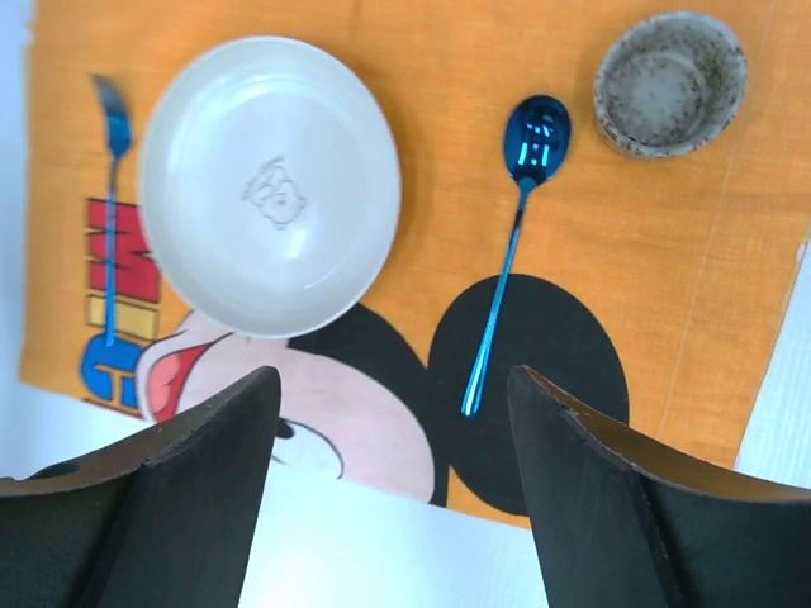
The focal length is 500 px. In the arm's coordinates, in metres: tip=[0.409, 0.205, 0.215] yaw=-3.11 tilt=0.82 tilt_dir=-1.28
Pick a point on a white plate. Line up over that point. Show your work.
White plate: at (269, 180)
Spot straight below the gripper: (471, 315)
Gap right in the picture ≈ -0.145 m
Gap up in the picture ≈ 0.093 m
Picture right, in the arm's axes = (cos(yaw), sin(yaw)) = (cos(-3.11), sin(-3.11)) = (-1.000, -0.032)
Picture up, in the arm's axes = (-sin(yaw), cos(yaw)) = (0.032, -1.000)
Move = gap right × picture right + gap up × picture up = -0.145 × (-1.000, -0.032) + 0.093 × (0.032, -1.000) = (0.148, -0.088) m
Target = tip + move = (0.409, 0.205) + (0.148, -0.088) = (0.557, 0.117) m
Distance to move = √(0.148² + (-0.088)²) = 0.172 m
Already lined up (within 0.02 m)? 0.172 ≥ 0.02, so no
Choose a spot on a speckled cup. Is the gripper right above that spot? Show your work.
Speckled cup: at (672, 79)
Spot straight below the gripper: (471, 315)
Gap right in the picture ≈ 0.115 m
Gap up in the picture ≈ 0.141 m
Picture right, in the arm's axes = (cos(yaw), sin(yaw)) = (cos(-3.11), sin(-3.11)) = (-1.000, -0.032)
Picture up, in the arm's axes = (-sin(yaw), cos(yaw)) = (0.032, -1.000)
Move = gap right × picture right + gap up × picture up = 0.115 × (-1.000, -0.032) + 0.141 × (0.032, -1.000) = (-0.110, -0.145) m
Target = tip + move = (0.409, 0.205) + (-0.110, -0.145) = (0.299, 0.060) m
Distance to move = √((-0.110)² + (-0.145)²) = 0.182 m
Lined up (within 0.02 m)? 0.182 ≥ 0.02, so no
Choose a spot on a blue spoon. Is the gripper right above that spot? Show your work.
Blue spoon: at (539, 126)
Spot straight below the gripper: (471, 315)
Gap right in the picture ≈ 0.041 m
Gap up in the picture ≈ 0.113 m
Picture right, in the arm's axes = (cos(yaw), sin(yaw)) = (cos(-3.11), sin(-3.11)) = (-1.000, -0.032)
Picture up, in the arm's axes = (-sin(yaw), cos(yaw)) = (0.032, -1.000)
Move = gap right × picture right + gap up × picture up = 0.041 × (-1.000, -0.032) + 0.113 × (0.032, -1.000) = (-0.037, -0.114) m
Target = tip + move = (0.409, 0.205) + (-0.037, -0.114) = (0.372, 0.091) m
Distance to move = √((-0.037)² + (-0.114)²) = 0.120 m
Lined up (within 0.02 m)? 0.120 ≥ 0.02, so no
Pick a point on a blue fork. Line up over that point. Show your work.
Blue fork: at (119, 129)
Spot straight below the gripper: (471, 315)
Gap right in the picture ≈ -0.275 m
Gap up in the picture ≈ 0.136 m
Picture right, in the arm's axes = (cos(yaw), sin(yaw)) = (cos(-3.11), sin(-3.11)) = (-1.000, -0.032)
Picture up, in the arm's axes = (-sin(yaw), cos(yaw)) = (0.032, -1.000)
Move = gap right × picture right + gap up × picture up = -0.275 × (-1.000, -0.032) + 0.136 × (0.032, -1.000) = (0.279, -0.127) m
Target = tip + move = (0.409, 0.205) + (0.279, -0.127) = (0.688, 0.078) m
Distance to move = √(0.279² + (-0.127)²) = 0.307 m
Already lined up (within 0.02 m)? 0.307 ≥ 0.02, so no
